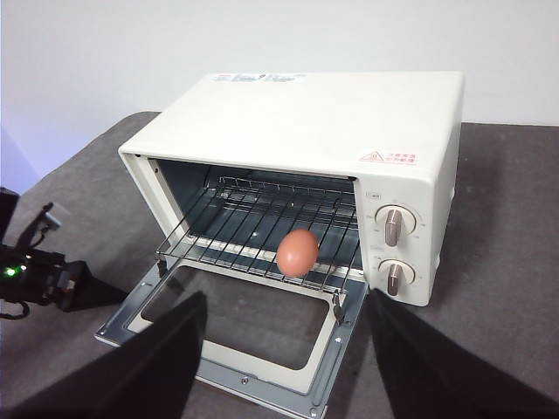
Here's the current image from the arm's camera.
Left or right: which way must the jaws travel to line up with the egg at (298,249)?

Right

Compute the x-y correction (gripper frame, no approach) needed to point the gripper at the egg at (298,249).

1.3 centimeters right, 12.4 centimeters down

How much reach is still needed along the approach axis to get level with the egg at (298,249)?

Approx. 27.7 centimeters

